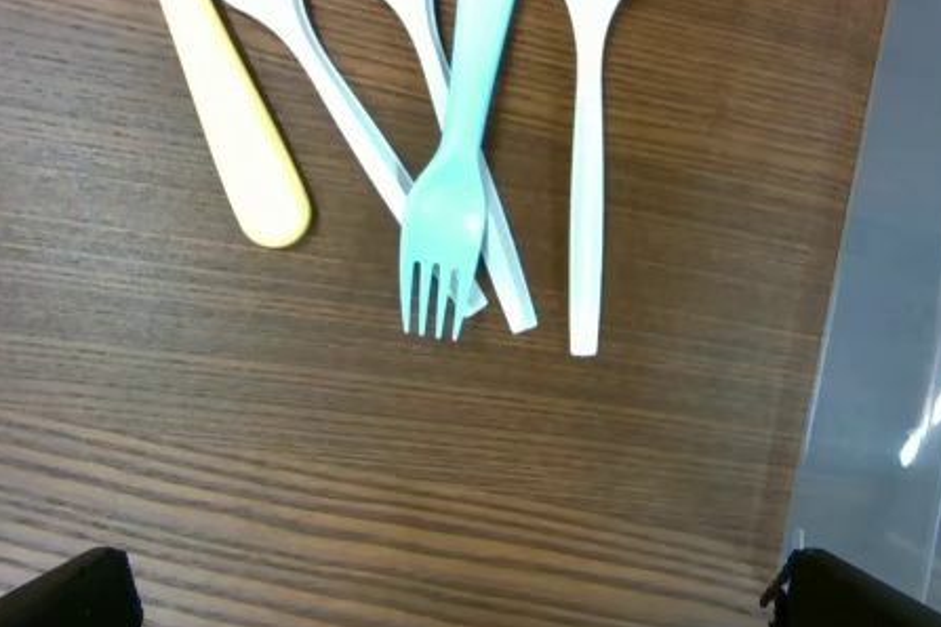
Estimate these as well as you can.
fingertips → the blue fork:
13.6 centimeters
